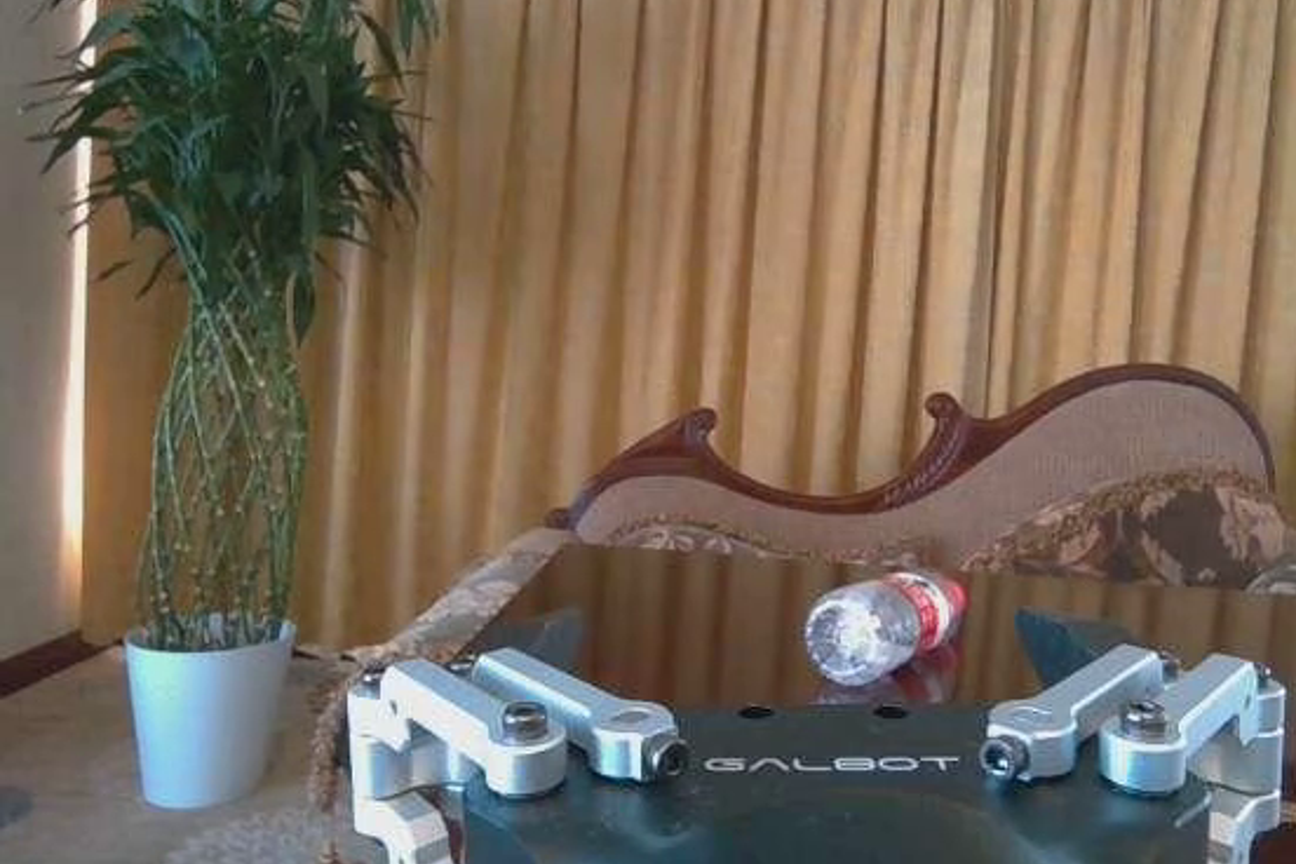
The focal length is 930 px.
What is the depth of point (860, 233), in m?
2.695
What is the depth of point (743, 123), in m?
2.675
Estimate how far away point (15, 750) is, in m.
2.134
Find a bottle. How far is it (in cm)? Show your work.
Pixel: (862, 628)
Endpoints: (864, 580), (904, 660)
Span in pixels = sqrt((904 - 864)**2 + (660 - 580)**2) = 89 px
Actual span ~ 6.0 cm
Depth = focal length * actual span / span in pixels = 930 * 6.0 / 89 = 62.7 cm
